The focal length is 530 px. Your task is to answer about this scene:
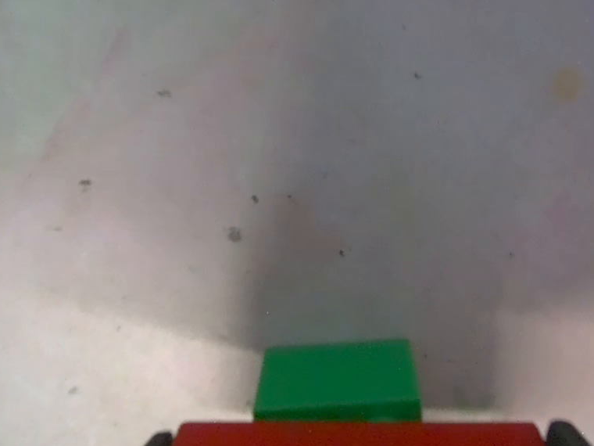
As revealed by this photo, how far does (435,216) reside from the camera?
0.109 metres

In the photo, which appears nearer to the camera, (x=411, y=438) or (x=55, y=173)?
(x=411, y=438)

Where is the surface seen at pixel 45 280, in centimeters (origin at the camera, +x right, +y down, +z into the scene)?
(-5.2, 1.0, 12.0)

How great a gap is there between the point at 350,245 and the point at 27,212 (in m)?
0.067

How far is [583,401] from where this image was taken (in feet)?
0.399

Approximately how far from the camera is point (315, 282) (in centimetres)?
11.6

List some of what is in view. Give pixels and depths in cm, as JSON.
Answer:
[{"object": "green brick", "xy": [338, 381], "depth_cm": 11.1}]

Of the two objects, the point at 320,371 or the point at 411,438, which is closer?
the point at 411,438

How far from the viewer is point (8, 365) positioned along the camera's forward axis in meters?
0.128

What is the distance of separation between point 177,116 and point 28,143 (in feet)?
0.100

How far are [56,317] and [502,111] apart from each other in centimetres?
10.3

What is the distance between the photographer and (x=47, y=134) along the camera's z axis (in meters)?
0.109

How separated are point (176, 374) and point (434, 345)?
0.190ft

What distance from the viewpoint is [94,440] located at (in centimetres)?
13.3

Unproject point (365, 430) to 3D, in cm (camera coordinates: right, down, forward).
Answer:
(1.2, 3.1, 9.2)

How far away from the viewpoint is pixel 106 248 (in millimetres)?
117

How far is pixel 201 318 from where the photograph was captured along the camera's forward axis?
12.1 cm
